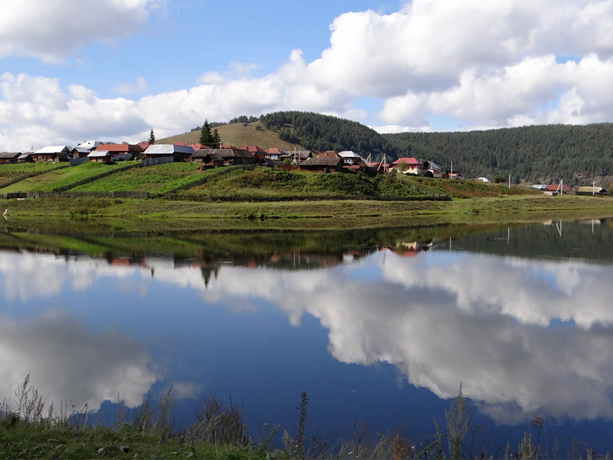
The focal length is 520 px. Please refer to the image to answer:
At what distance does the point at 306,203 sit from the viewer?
72688mm

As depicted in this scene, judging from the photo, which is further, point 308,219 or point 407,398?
point 308,219

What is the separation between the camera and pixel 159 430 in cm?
927

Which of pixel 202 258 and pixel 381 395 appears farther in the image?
pixel 202 258

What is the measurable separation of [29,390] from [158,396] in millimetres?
2801

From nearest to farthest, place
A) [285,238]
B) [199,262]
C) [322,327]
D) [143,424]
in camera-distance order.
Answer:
1. [143,424]
2. [322,327]
3. [199,262]
4. [285,238]

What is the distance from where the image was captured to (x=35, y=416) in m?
9.49

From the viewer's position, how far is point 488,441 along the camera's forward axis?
10.4 m

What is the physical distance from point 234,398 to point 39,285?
1793cm

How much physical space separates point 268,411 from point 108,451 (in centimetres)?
415

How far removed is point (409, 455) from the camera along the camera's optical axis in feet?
31.4

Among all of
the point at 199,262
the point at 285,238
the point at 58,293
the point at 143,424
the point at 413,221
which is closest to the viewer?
the point at 143,424

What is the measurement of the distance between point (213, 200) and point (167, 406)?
64.6m

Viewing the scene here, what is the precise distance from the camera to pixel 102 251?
38.0 metres

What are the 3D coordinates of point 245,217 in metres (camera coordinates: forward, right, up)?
(67.65, -7.96, 1.70)

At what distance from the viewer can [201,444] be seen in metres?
8.70

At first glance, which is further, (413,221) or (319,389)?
(413,221)

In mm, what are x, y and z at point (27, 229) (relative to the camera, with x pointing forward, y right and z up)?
(56248, -30534, 69)

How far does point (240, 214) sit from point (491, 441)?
59.8 metres

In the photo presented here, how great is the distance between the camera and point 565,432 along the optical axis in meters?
10.7

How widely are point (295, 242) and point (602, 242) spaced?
84.0 feet

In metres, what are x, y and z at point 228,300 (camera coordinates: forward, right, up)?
(22.10, -3.35, -3.00)

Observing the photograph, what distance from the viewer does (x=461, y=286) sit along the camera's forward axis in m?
24.7
